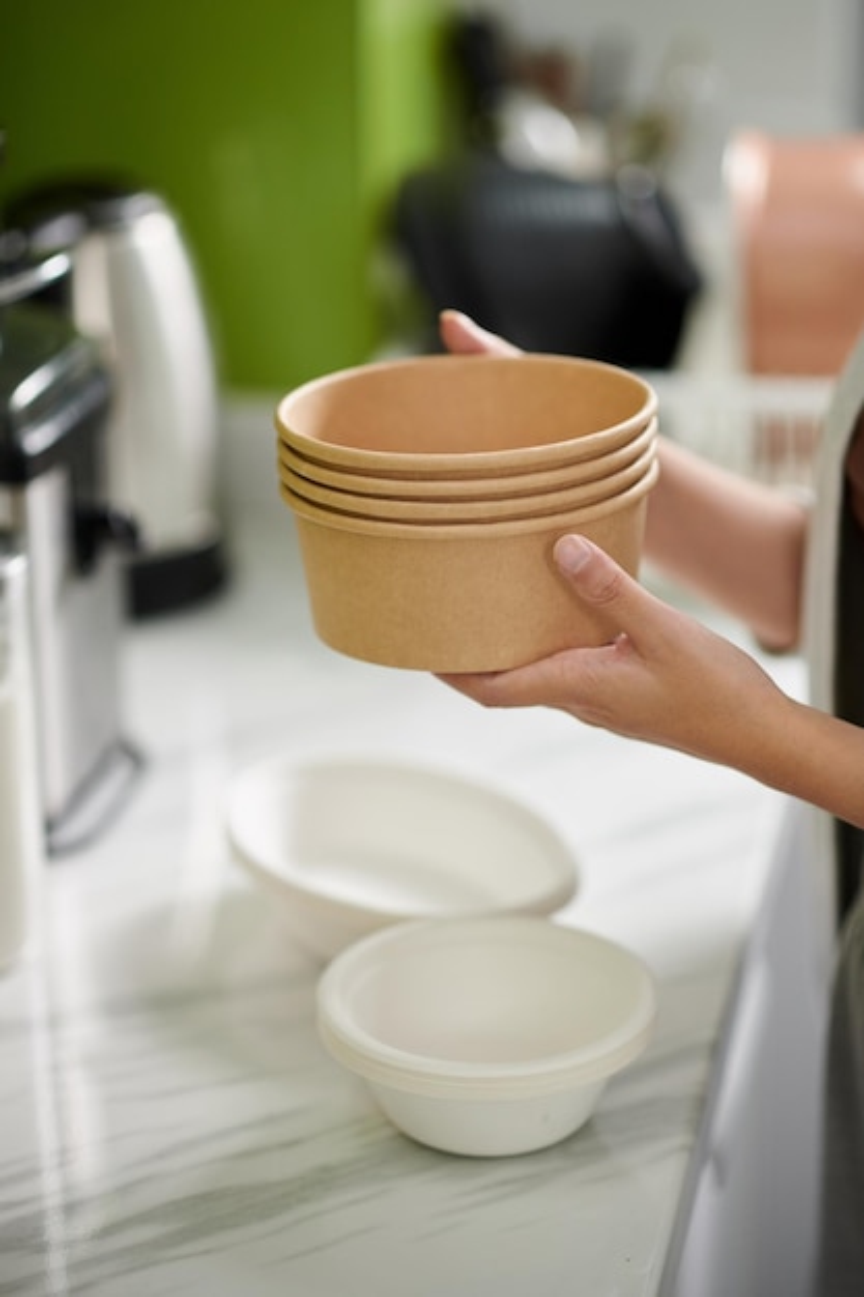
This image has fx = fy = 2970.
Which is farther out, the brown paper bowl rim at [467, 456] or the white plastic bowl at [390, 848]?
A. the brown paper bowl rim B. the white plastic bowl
B.
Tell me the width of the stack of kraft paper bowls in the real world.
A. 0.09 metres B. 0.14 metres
B.
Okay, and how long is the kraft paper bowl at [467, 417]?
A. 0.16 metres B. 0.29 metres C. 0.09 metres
A.
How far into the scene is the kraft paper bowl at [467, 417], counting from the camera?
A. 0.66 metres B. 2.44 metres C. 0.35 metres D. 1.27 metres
D.
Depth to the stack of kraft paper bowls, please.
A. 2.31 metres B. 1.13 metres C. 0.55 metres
B.
